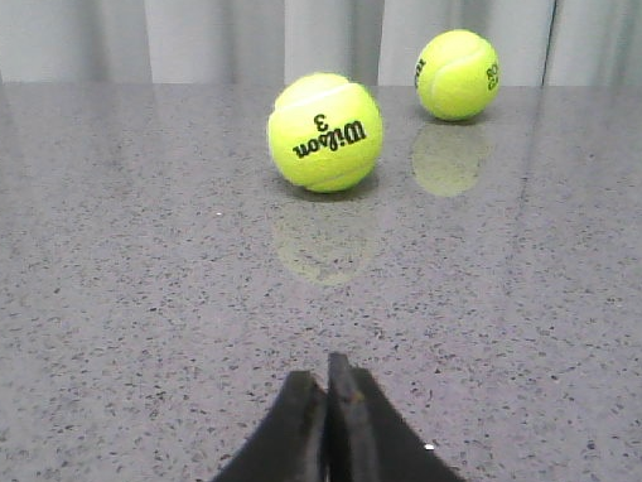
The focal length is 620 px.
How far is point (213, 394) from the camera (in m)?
0.215
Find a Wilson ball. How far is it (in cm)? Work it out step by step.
Location: (326, 121)
Endpoints: (324, 73), (324, 192)
Span in pixels = 192 - 73 = 119 px
Actual span ≈ 6.6 cm
Distance from the camera = focal length · actual span / span in pixels = 620 · 6.6 / 119 = 34.4 cm
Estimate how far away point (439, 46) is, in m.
0.481
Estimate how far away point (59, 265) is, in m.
0.296
